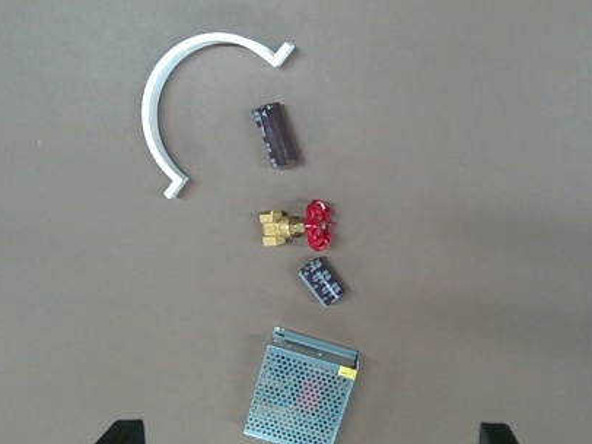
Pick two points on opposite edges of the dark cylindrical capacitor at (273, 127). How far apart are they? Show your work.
True span ~ 6.4 cm
Edges: (265, 104), (287, 166)
Apparent span = sqrt((287 - 265)**2 + (166 - 104)**2) = 66 px
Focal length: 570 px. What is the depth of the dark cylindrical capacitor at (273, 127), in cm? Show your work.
Depth = focal length * true span / apparent span = 570 * 6.4 / 66 = 55.3 cm
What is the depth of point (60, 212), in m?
0.612
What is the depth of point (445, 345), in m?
0.626
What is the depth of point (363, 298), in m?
0.619
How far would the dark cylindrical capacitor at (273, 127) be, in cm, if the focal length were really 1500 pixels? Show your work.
Depth = focal length * true span / apparent span = 1500 * 6.4 / 66 = 145.5 cm
